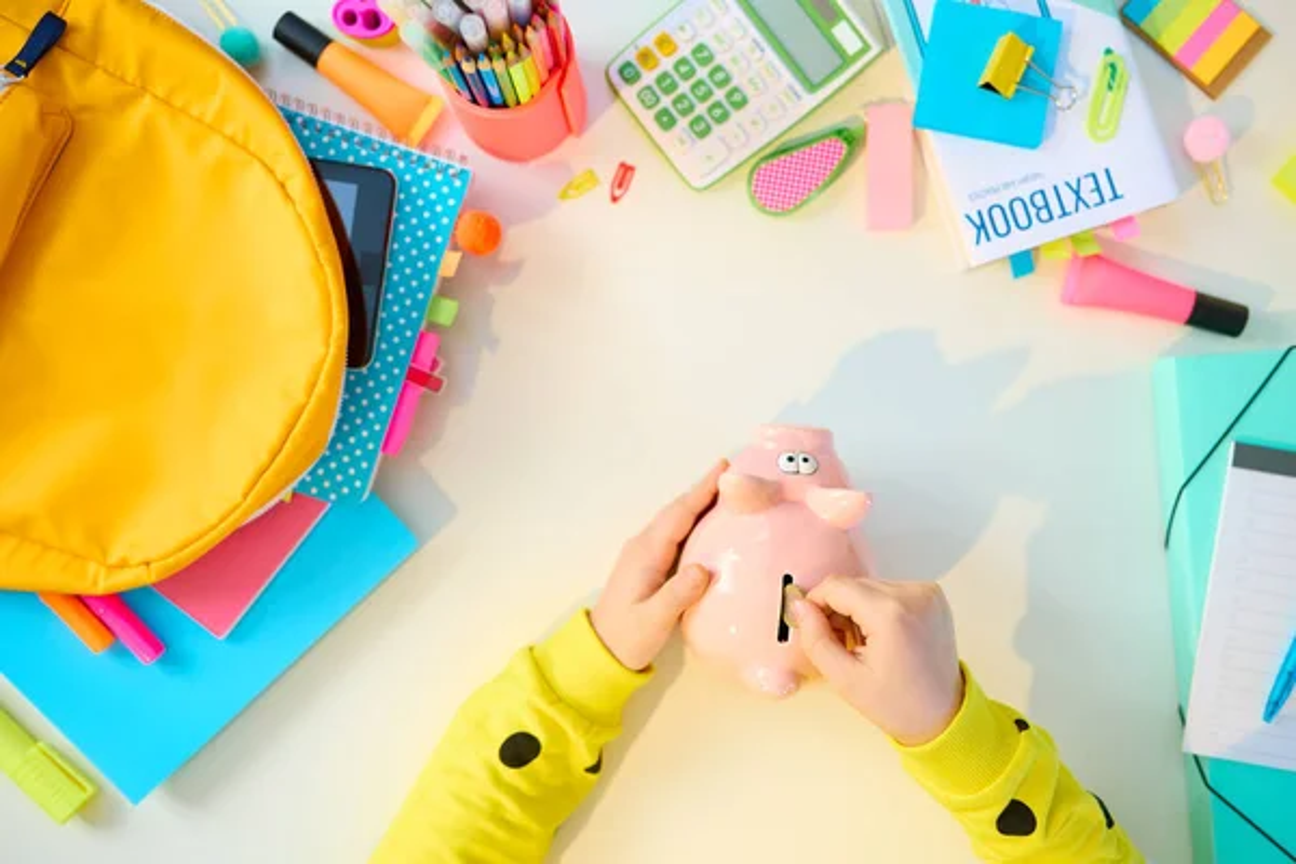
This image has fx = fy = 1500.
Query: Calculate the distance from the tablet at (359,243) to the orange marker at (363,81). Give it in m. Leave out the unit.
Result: 0.115
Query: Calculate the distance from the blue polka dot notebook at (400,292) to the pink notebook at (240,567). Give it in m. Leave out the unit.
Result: 0.193
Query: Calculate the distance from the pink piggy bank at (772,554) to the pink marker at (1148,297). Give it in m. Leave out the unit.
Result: 0.309
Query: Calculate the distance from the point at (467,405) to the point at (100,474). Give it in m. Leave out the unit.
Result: 0.219
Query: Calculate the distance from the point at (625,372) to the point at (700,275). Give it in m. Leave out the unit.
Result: 0.078
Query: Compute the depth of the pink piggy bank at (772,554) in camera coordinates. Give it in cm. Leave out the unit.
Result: 78.3
